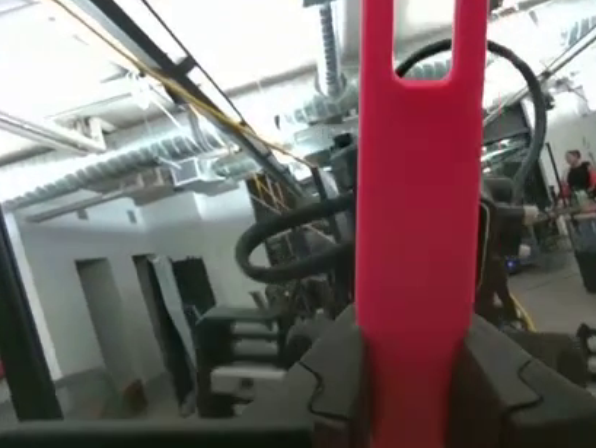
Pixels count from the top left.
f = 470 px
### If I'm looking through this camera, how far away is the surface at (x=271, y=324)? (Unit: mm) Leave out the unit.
191

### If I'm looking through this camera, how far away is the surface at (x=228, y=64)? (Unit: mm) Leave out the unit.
4220

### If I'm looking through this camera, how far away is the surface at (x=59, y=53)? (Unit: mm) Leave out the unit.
3659

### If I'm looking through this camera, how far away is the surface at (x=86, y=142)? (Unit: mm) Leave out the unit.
4665

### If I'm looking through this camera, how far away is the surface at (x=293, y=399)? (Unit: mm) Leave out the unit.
62

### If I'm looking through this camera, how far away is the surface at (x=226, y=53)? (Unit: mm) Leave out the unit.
4040

